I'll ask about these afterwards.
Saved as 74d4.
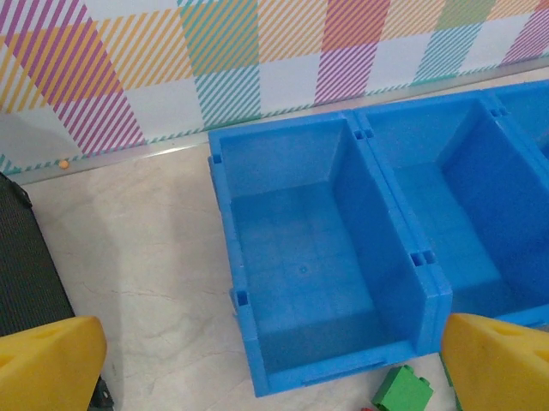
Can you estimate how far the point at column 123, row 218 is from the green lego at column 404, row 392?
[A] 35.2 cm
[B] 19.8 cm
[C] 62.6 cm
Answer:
[A] 35.2 cm
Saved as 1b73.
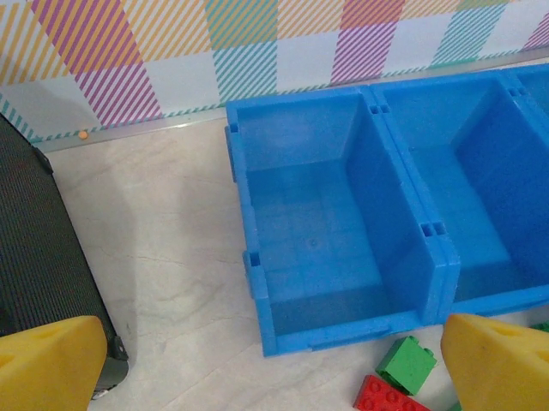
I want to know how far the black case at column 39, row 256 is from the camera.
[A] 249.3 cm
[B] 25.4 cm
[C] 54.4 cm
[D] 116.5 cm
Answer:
[B] 25.4 cm
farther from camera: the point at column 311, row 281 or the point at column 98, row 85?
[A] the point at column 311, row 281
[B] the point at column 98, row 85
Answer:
[B] the point at column 98, row 85
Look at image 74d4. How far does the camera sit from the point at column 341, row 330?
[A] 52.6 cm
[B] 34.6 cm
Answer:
[B] 34.6 cm
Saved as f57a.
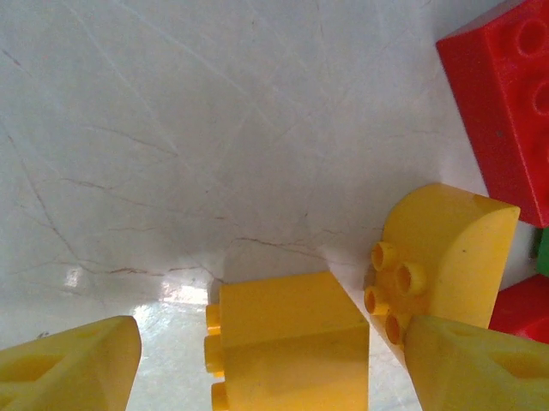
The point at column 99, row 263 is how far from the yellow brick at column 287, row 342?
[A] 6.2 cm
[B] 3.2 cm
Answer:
[A] 6.2 cm
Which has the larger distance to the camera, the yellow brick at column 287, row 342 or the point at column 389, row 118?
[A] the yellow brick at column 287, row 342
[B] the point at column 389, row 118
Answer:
[B] the point at column 389, row 118
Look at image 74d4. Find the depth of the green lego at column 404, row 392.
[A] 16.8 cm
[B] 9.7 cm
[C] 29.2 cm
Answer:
[C] 29.2 cm
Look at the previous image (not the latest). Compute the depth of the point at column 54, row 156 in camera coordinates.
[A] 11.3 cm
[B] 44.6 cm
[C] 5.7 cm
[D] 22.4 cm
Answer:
[B] 44.6 cm
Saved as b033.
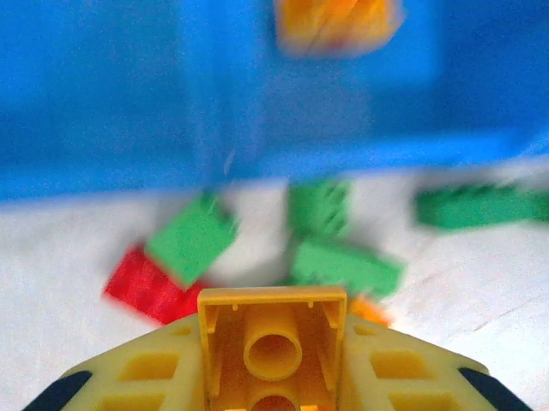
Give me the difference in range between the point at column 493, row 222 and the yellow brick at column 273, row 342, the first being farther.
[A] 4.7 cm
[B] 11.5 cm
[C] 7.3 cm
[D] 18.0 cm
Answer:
[B] 11.5 cm
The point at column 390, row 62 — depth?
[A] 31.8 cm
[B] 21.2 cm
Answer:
[B] 21.2 cm
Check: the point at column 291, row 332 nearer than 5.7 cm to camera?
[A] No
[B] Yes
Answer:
[A] No
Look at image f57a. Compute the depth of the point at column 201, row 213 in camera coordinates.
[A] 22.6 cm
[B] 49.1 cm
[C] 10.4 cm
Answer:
[C] 10.4 cm
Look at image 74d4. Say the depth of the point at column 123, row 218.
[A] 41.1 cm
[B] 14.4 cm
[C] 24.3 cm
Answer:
[A] 41.1 cm
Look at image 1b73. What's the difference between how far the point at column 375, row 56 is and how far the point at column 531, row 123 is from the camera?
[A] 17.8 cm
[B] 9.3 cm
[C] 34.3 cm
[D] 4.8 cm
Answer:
[A] 17.8 cm
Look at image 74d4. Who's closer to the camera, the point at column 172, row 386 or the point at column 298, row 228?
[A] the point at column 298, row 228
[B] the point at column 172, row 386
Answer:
[B] the point at column 172, row 386
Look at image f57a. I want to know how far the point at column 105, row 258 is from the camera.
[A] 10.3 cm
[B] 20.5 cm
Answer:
[A] 10.3 cm
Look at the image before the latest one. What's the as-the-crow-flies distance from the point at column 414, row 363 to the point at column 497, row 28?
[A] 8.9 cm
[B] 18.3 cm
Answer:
[A] 8.9 cm
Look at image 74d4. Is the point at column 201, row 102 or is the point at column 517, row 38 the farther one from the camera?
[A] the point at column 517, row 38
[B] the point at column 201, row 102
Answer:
[A] the point at column 517, row 38
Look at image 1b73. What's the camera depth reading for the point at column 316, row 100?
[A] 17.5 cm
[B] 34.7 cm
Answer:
[B] 34.7 cm
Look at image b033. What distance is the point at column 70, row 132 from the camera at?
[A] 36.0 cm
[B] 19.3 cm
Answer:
[B] 19.3 cm
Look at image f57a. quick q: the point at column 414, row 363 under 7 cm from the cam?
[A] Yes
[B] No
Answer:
[B] No
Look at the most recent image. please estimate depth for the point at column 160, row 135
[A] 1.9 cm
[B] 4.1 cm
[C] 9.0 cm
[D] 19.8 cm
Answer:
[D] 19.8 cm
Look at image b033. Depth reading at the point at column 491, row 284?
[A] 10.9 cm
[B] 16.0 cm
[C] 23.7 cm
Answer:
[C] 23.7 cm
